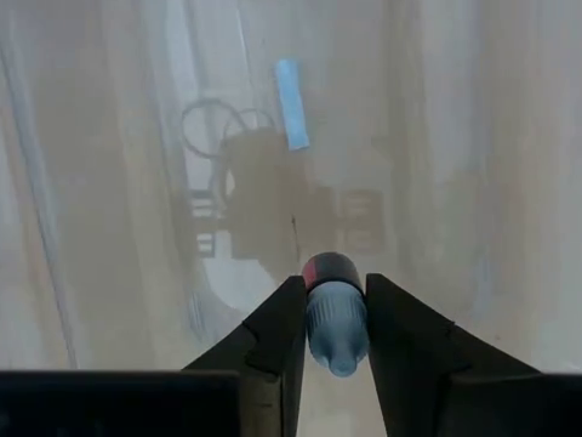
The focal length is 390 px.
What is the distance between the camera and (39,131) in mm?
173

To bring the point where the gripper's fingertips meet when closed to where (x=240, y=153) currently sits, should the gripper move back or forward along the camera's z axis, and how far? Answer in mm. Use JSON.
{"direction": "forward", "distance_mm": 72}

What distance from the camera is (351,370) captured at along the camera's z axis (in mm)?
91

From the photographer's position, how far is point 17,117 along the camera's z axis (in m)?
0.171

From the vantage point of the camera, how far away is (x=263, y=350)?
6.4 cm

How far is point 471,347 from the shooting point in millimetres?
64

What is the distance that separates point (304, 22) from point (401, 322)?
14.9 cm

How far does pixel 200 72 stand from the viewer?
175mm

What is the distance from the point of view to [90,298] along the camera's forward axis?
0.183m

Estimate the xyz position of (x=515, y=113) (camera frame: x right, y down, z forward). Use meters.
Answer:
(0.110, -0.051, 0.188)

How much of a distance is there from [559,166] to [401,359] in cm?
17.4

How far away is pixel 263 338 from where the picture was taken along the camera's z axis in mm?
67

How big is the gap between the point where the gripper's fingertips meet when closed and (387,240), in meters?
0.089

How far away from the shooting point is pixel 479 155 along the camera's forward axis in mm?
189

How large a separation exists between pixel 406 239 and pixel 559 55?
11.6 cm

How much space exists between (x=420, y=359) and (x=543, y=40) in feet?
0.624

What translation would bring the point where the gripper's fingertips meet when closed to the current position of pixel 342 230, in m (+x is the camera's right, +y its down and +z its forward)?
(0.012, -0.015, 0.079)

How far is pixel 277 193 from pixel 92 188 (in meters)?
0.082

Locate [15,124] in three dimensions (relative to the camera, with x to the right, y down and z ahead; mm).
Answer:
(-119, -41, 172)

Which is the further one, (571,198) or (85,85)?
(571,198)

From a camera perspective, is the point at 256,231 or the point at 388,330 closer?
the point at 388,330

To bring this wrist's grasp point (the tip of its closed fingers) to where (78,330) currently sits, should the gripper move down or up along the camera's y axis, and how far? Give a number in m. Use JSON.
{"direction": "down", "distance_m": 0.032}

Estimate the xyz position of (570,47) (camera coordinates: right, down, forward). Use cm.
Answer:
(13.6, -8.3, 18.6)

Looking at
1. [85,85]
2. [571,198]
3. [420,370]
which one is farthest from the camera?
[571,198]

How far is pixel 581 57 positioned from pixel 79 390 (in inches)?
9.46

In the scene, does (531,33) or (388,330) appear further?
(531,33)

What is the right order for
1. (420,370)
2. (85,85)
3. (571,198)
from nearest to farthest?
(420,370) → (85,85) → (571,198)
